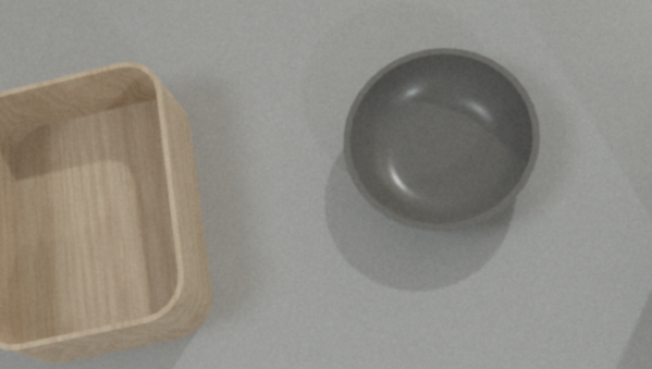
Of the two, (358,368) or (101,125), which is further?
(101,125)

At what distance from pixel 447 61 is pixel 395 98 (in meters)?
0.029

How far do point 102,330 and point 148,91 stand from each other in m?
0.124

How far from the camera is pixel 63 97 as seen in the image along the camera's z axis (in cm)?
44.3

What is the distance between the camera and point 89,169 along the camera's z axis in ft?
1.492

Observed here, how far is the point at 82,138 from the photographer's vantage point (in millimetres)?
461

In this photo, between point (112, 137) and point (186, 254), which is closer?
point (186, 254)

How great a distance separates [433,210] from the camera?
1.356ft

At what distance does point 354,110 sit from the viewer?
416 millimetres

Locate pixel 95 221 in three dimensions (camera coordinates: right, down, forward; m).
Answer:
(-0.110, 0.018, 0.445)

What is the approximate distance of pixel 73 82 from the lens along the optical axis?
0.431m

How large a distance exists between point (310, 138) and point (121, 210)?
0.318 ft

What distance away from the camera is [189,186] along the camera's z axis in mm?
430

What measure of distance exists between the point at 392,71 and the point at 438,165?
48mm

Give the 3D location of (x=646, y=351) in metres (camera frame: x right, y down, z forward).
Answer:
(0.133, 0.069, 0.385)

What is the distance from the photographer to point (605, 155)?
41.4cm
